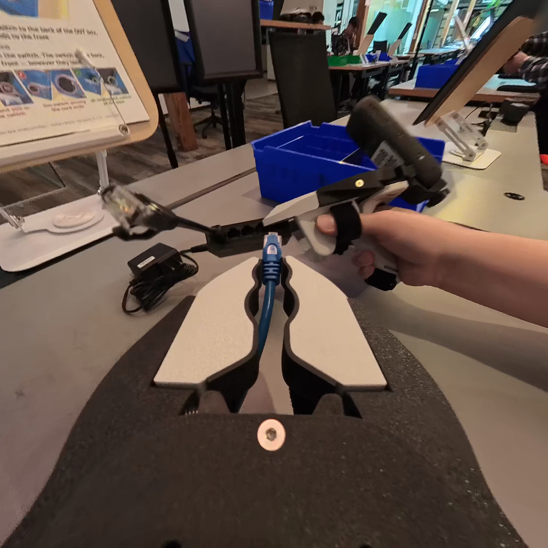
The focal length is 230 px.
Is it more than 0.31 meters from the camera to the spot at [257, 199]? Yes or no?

yes

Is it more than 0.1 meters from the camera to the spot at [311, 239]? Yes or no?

yes

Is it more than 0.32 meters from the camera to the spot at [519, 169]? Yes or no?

yes

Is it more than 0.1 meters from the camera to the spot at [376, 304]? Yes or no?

yes

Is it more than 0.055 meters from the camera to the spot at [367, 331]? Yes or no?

yes

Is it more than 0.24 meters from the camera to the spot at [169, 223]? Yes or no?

no

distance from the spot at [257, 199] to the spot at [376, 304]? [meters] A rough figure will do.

0.31 meters

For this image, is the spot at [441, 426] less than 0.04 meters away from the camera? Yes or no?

no

